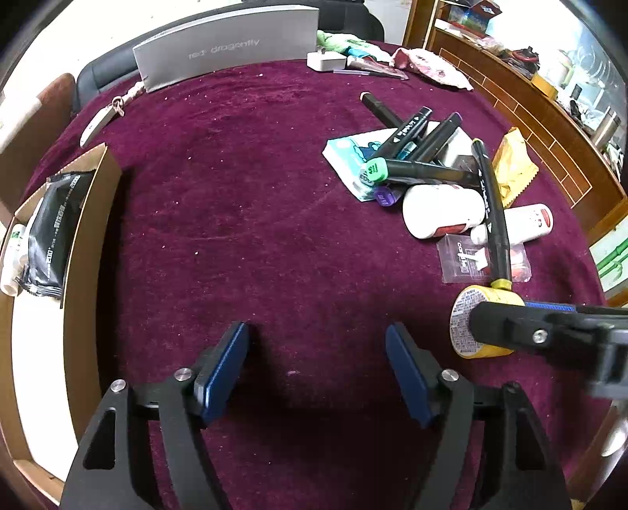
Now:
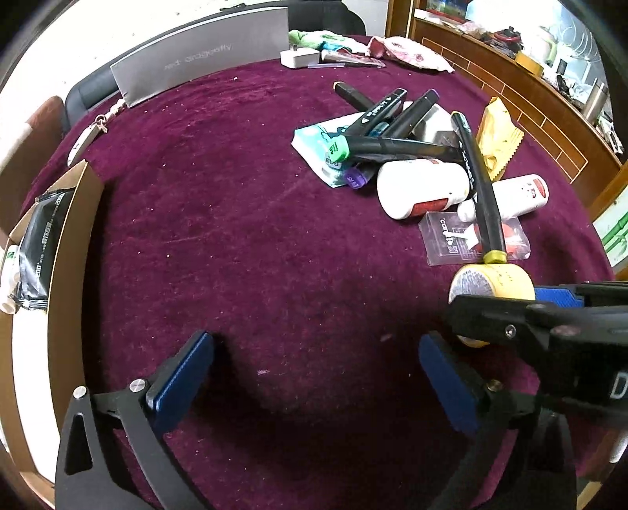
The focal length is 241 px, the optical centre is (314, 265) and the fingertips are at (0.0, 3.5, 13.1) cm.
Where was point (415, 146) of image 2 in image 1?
[440, 171]
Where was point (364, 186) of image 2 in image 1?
[393, 205]
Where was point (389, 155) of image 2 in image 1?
[419, 179]
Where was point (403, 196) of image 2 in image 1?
[429, 219]
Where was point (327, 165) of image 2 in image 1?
[360, 180]
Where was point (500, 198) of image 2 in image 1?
[509, 225]
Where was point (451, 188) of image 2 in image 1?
[469, 215]
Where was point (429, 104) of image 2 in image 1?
[453, 128]
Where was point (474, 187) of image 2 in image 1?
[489, 217]
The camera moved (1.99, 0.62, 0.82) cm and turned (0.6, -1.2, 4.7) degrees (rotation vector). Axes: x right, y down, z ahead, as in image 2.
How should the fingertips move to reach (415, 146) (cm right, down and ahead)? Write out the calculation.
Match in image 1: (440, 171)
Lens distortion: too large to triangulate
Depth ≈ 12.7 cm
Right of the camera ≈ 6.2 cm
Down from the camera ≈ -7.3 cm
From the fingertips = (right, down, depth) − fingertips = (6.2, -7.3, 12.7) − (0.0, 3.5, 13.1) = (6.2, -10.8, -0.4) cm
Between the fingers? no
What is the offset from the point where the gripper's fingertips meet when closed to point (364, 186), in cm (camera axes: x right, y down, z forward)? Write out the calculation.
Match in image 1: (393, 205)
Lens distortion: small
Corrected for the turn = (393, 205) rotated by (-0.6, 1.2, -4.7) degrees = (393, 201)
Parallax in x = 393 − 364 = 29 px
Pixels from centre = 393 − 314 = 79 px
Depth = (focal length × move right − pixels from centre × move ahead) / parallax = (241 × 1.99 − 79 × 0.82) / 29 = (479.59 − 64.78) / 29 = 414.81 / 29 = 14.3 cm
Right of the camera ≈ 3.1 cm
Down from the camera ≈ -4.9 cm
From the fingertips = (right, down, depth) − fingertips = (3.1, -4.9, 14.3) − (0.0, 3.5, 13.1) = (3.1, -8.4, 1.2) cm
Between the fingers? no
